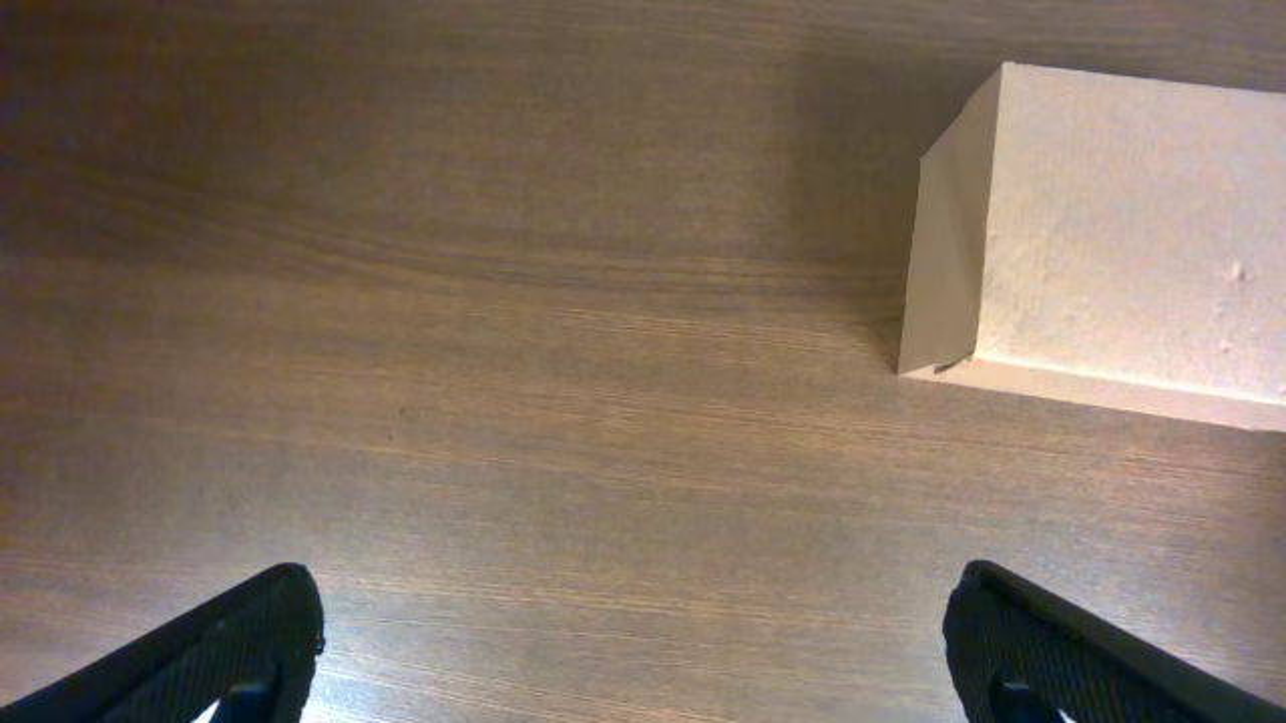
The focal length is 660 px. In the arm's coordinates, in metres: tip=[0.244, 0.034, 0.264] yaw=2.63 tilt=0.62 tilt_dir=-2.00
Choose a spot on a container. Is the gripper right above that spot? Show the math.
Container: pixel (1126, 229)
Where the gripper would land: (673, 503)
Offset right in the image ≈ 0.193 m
Offset up in the image ≈ 0.121 m
Image right, in the arm's axes = (cos(yaw), sin(yaw)) = (cos(2.63), sin(2.63)) = (-0.872, 0.490)
Image up, in the arm's axes = (-sin(yaw), cos(yaw)) = (-0.490, -0.872)
Move = offset right * image right + offset up * image up = 0.193 * (-0.872, 0.490) + 0.121 * (-0.490, -0.872) = (-0.228, -0.011) m
New position = tip + move = (0.244, 0.034) + (-0.228, -0.011) = (0.016, 0.023) m
Length of the move = sqrt((-0.228)^2 + (-0.011)^2) = 0.228 m
Lined up (within 0.02 m)? 0.228 >= 0.02, so no
